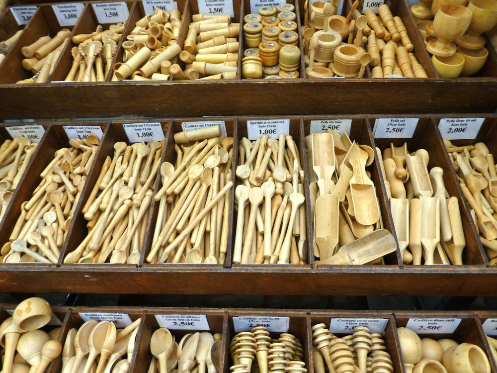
**Question:** Need to know how long the wooden salt scoop seen at column 364, row 249 is before moving on. Tell me briefly.
**Answer:** Approximately 11.1 centimeters.

**Question:** Which is larger when measured along its greatest length, the white price tag seen at column 355, row 322 or the wooden compartment seen at column 451, row 183? Tell me briefly.
**Answer:** the wooden compartment

**Question:** the wooden salt scoop seen at column 364, row 249 how wide
Tell me briefly.
**Answer:** About 3.5 centimeters.

**Question:** How wide is the wooden compartment seen at column 451, row 183 from the gripper's point of view? Answer in a sentence.
**Answer:** It measures about 11.7 centimeters.

